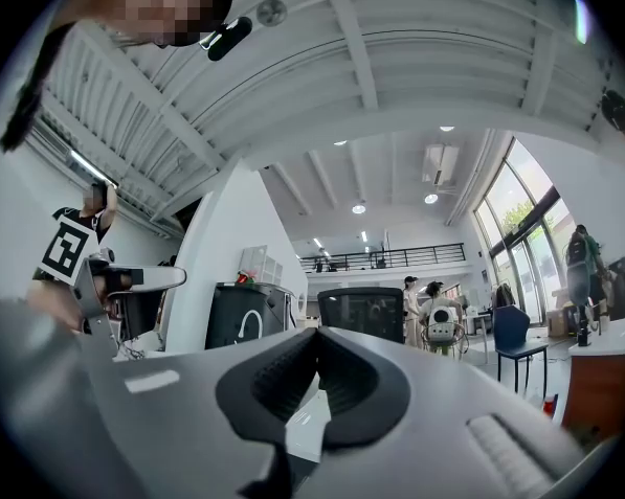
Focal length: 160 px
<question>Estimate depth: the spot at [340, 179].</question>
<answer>5.16 m.</answer>
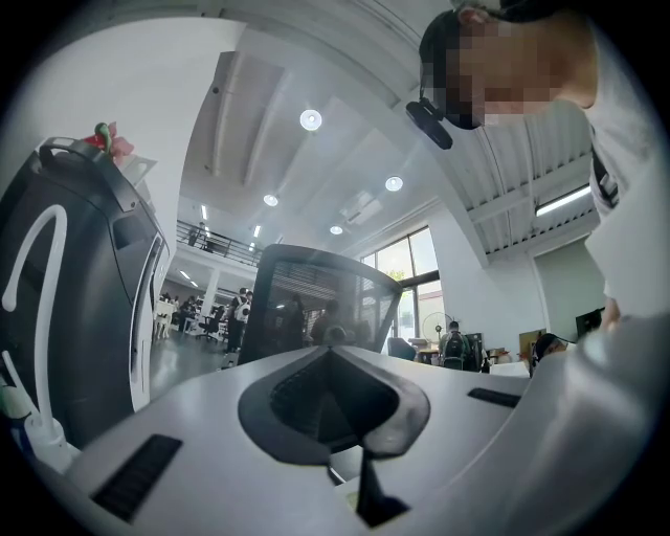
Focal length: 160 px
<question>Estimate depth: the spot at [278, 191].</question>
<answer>4.94 m.</answer>
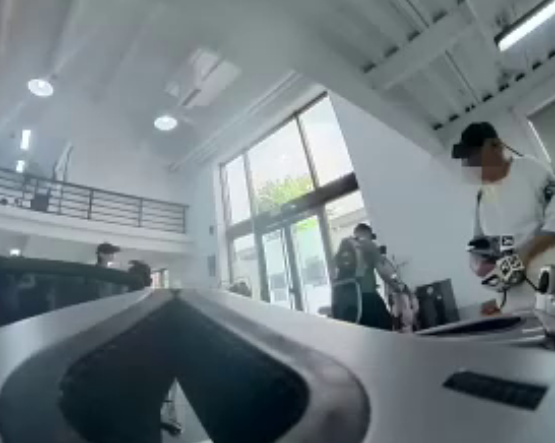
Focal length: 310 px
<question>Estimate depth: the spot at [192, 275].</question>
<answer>6.51 m.</answer>
